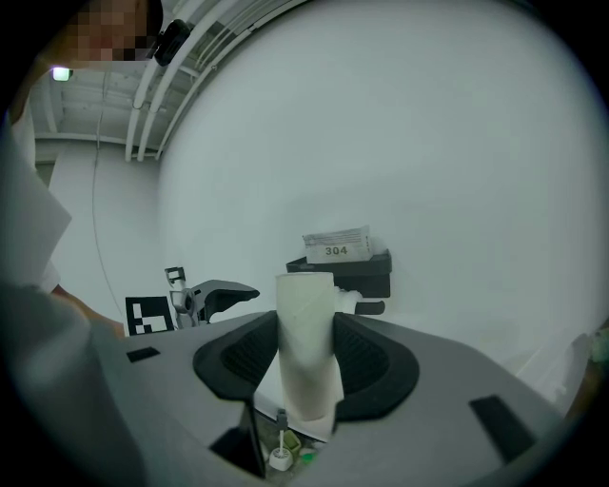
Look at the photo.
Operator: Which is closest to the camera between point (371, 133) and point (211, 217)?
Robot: point (371, 133)
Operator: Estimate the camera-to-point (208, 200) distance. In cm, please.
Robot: 53.4cm
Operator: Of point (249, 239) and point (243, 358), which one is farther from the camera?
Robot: point (249, 239)
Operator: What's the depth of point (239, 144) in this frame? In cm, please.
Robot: 41.6cm
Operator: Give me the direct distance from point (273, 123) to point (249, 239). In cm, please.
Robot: 35.1cm
